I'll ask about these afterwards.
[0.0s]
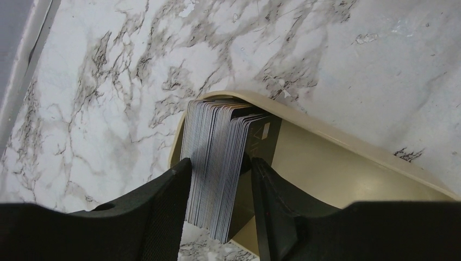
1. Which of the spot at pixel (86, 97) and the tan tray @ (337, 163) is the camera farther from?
spot at pixel (86, 97)
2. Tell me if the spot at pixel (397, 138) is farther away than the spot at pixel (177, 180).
yes
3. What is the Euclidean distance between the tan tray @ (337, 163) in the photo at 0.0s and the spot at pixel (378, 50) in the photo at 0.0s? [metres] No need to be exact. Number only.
0.08
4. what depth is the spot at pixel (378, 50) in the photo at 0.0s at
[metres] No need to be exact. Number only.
0.15
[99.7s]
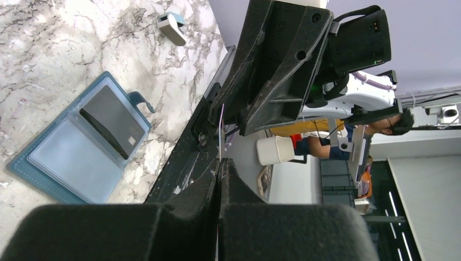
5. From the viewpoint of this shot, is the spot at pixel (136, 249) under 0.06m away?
yes
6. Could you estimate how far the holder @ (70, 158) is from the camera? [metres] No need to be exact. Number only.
0.24
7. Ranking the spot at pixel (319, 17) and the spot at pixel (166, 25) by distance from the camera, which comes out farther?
spot at pixel (166, 25)
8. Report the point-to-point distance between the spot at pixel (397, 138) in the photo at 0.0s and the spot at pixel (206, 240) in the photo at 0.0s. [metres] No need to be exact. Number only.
0.19
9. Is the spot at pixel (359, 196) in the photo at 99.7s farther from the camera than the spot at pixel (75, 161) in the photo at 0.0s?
yes
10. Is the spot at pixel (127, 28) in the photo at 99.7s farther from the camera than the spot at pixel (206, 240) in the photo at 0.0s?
yes
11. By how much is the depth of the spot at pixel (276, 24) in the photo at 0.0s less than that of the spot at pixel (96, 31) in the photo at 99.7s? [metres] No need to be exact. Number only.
0.13
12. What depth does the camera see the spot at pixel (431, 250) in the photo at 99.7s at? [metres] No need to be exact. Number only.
2.20
